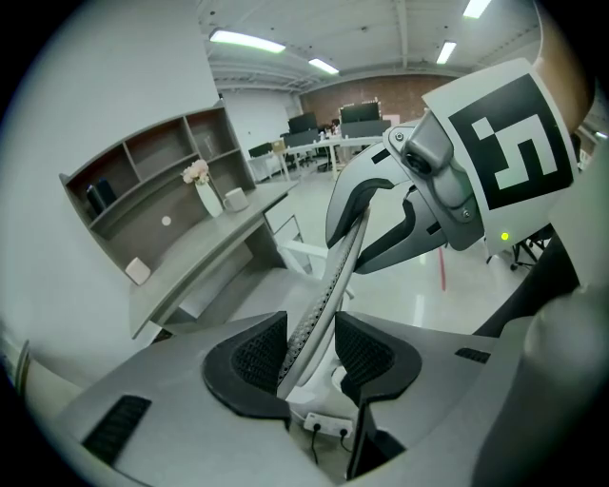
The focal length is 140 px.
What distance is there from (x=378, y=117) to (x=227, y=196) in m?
2.414

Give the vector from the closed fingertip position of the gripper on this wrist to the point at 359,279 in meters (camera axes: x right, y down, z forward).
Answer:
(0.387, 0.214, 0.922)

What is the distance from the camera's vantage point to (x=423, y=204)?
0.087 metres

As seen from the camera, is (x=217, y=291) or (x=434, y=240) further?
(x=217, y=291)

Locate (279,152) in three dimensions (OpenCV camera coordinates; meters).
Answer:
(-0.590, -1.962, 2.758)

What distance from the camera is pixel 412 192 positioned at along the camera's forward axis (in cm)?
8.9

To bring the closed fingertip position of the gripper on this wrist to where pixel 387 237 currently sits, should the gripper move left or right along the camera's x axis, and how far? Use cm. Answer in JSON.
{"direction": "right", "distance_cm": 6.9}

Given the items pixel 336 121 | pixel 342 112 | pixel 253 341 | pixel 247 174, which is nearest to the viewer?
pixel 253 341

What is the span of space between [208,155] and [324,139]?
2.336 m

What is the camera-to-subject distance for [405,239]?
10.5 centimetres

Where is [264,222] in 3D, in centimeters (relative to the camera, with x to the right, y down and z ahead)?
(-20.8, -10.6, 67.9)

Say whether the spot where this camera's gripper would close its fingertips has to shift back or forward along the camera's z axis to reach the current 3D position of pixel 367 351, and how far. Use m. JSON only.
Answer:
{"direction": "back", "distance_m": 0.042}

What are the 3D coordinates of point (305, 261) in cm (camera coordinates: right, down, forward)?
(-0.7, 13.7, 112.5)

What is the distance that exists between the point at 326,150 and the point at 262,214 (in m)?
3.255

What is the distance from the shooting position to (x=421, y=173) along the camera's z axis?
7.6 centimetres

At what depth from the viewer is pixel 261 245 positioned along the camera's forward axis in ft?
2.888

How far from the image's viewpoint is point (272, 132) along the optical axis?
3.642 metres

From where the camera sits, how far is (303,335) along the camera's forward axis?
98 millimetres

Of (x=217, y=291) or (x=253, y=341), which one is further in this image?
(x=217, y=291)

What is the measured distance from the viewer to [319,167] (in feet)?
11.705

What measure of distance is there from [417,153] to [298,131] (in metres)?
3.175

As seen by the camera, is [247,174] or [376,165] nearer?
[376,165]

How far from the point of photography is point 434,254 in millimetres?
972

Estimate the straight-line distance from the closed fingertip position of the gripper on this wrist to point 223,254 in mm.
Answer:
531

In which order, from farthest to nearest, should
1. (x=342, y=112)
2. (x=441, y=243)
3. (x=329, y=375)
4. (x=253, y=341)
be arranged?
(x=342, y=112) → (x=329, y=375) → (x=441, y=243) → (x=253, y=341)

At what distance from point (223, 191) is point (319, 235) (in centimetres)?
103.1

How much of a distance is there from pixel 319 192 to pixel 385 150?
2.459 metres
